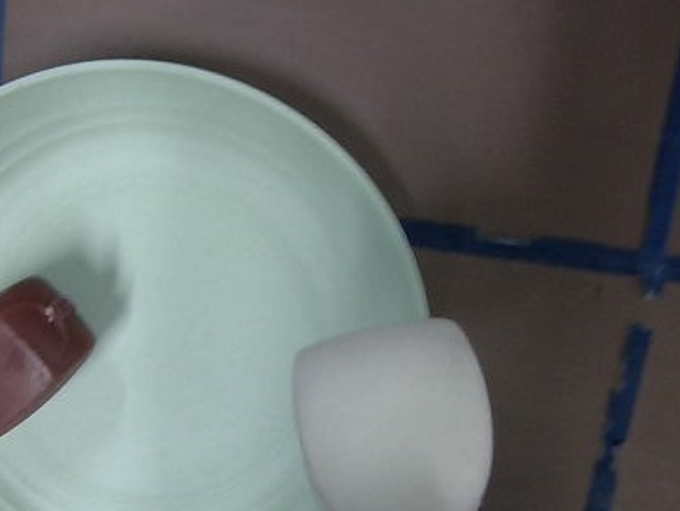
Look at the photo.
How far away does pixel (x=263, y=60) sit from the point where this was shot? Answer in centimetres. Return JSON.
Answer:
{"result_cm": 28.0}
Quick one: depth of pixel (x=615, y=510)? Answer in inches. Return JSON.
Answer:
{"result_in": 12.1}
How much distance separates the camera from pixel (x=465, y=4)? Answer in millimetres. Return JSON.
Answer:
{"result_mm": 275}
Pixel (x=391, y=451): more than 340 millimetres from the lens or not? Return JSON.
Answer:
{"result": false}
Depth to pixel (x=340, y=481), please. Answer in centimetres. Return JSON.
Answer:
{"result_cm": 15.2}
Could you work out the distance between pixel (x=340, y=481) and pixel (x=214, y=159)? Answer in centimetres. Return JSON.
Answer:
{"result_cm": 15.5}
